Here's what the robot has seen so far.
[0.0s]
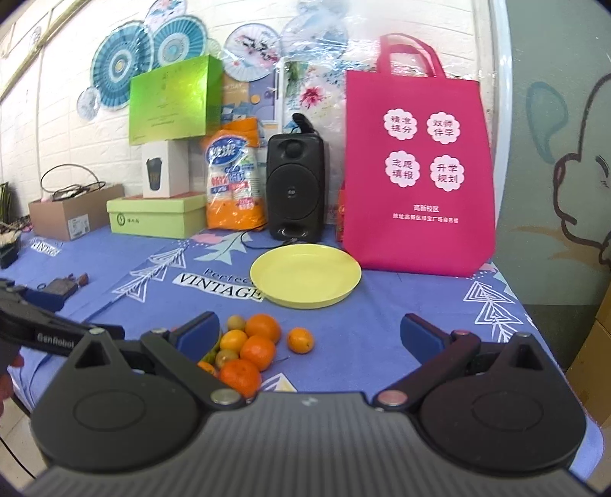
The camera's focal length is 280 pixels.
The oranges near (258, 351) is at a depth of 29 cm.
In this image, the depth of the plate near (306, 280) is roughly 48 cm.
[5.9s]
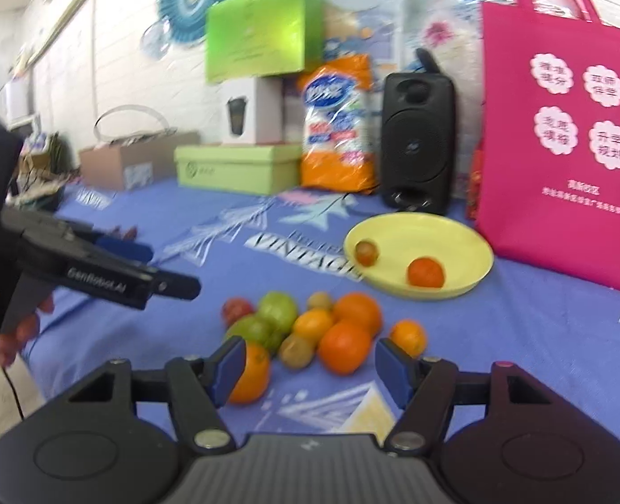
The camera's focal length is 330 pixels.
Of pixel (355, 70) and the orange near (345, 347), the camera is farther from pixel (355, 70).
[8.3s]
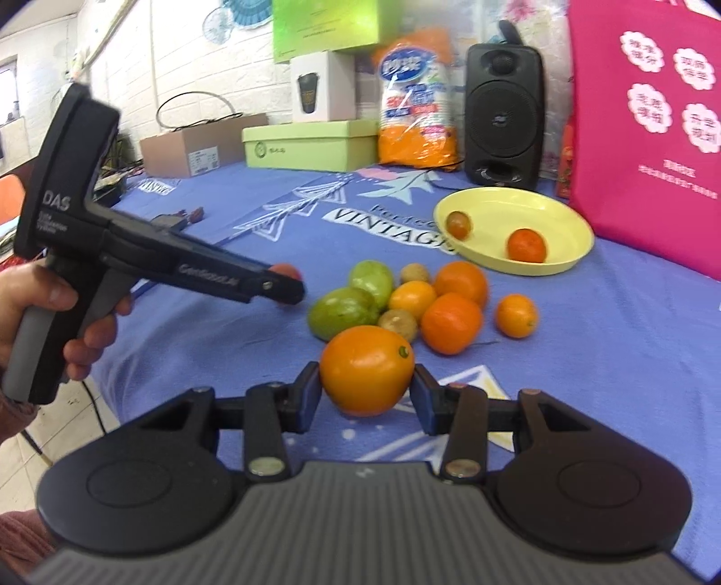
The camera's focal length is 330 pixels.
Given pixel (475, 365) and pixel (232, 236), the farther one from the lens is pixel (232, 236).
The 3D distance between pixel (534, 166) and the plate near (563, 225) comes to 13 cm.
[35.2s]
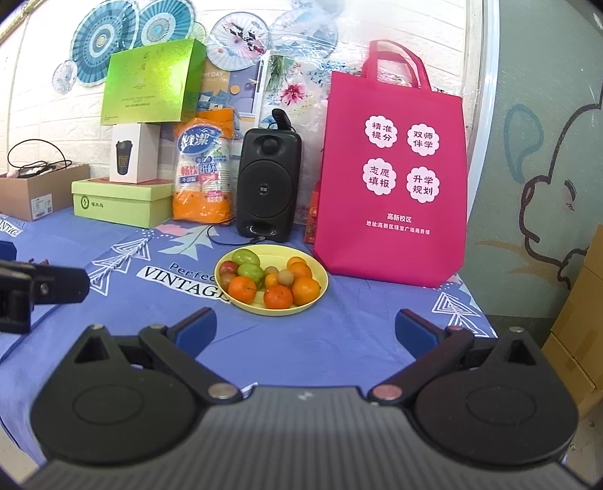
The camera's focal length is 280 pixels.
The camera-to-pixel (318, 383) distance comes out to 28 cm.
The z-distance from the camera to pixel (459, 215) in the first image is 48 cm.
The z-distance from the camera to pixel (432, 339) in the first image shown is 9 cm.
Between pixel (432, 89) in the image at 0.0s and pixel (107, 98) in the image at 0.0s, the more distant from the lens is pixel (107, 98) in the image at 0.0s.
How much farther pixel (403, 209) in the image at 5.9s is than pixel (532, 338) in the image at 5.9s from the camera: 28 cm.
